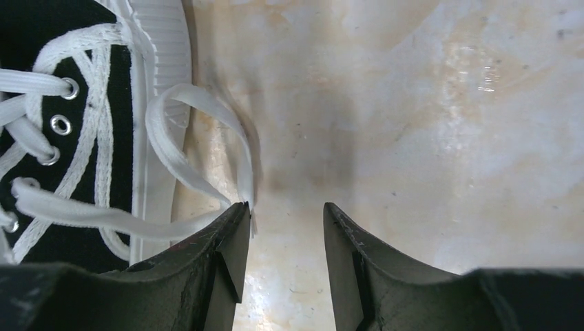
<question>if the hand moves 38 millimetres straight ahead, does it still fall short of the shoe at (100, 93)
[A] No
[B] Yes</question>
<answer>A</answer>
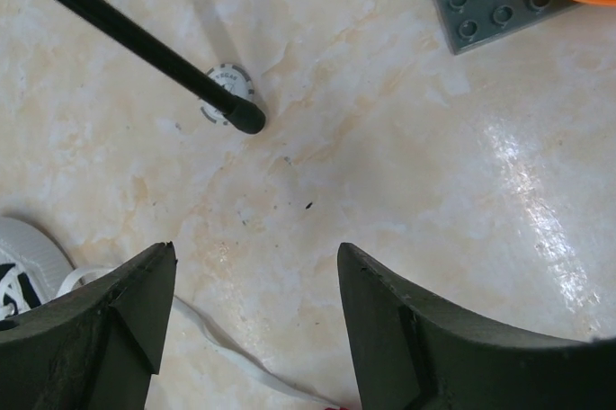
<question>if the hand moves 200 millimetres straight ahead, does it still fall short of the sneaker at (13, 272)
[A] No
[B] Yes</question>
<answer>A</answer>
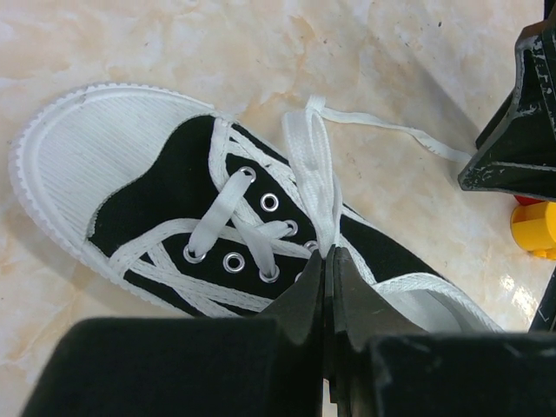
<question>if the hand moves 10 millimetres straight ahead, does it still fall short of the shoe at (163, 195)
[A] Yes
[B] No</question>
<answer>A</answer>
